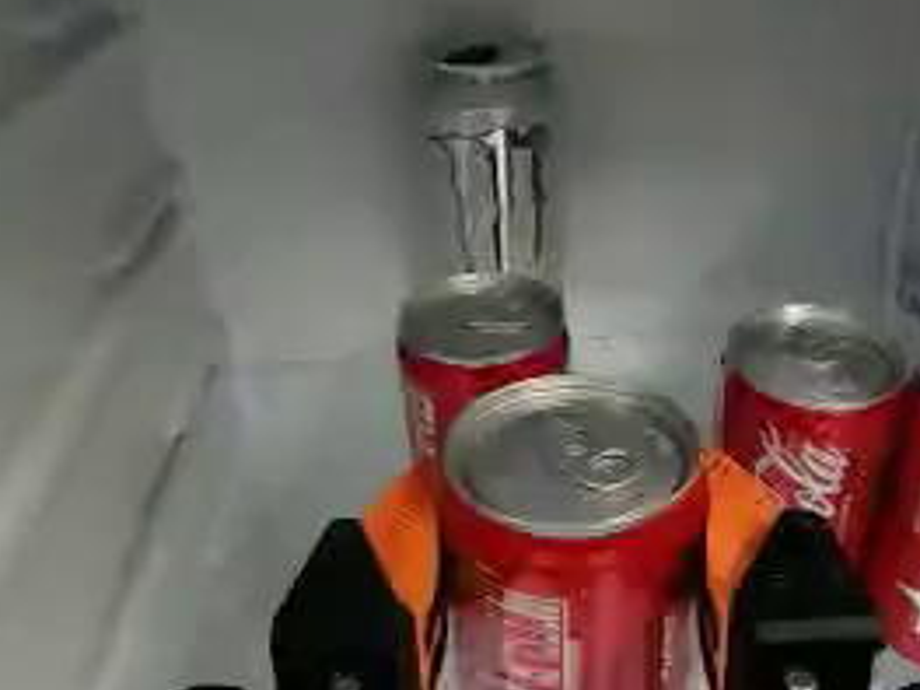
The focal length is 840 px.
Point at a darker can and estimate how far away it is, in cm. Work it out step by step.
Pixel: (816, 380)
Edge pixels: (723, 403), (893, 446)
Size in the image = sqrt((893 - 723)**2 + (446 - 403)**2) = 175 px
Physical size ~ 5.0 cm
Distance from the camera = focal length * physical size / size in the image = 840 * 5.0 / 175 = 24.0 cm
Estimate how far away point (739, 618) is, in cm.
13.3
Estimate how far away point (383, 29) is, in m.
0.370
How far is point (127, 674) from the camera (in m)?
0.294
